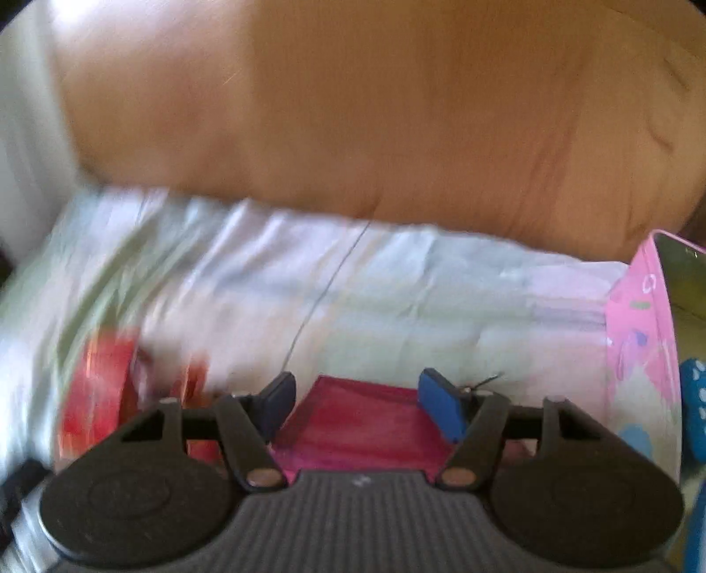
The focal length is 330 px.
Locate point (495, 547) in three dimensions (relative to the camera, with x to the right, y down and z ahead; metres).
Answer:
(0.021, 0.037, 0.037)

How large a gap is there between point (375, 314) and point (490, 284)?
8.2 cm

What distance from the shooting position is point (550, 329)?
0.615 feet

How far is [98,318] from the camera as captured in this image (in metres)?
0.213

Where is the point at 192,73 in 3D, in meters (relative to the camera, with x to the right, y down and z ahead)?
(-0.141, -0.192, 0.197)

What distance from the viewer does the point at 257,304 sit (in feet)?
0.725

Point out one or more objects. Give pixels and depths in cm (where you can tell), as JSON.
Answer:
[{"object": "pink tin", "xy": [640, 335], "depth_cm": 13.0}, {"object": "pink box", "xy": [357, 424]}]

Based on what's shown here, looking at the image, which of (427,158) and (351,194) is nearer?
(427,158)

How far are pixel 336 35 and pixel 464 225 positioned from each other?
7.15 inches

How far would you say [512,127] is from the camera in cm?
18.6

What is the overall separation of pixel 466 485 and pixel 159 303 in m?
0.254

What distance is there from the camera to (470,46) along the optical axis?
0.148m

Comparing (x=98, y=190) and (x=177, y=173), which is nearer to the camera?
(x=177, y=173)

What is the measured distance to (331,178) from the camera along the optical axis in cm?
26.0

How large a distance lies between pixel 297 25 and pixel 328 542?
0.833 feet

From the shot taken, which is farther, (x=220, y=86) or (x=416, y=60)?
(x=220, y=86)

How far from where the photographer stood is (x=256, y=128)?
0.766 ft

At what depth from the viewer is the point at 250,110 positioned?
0.720 ft
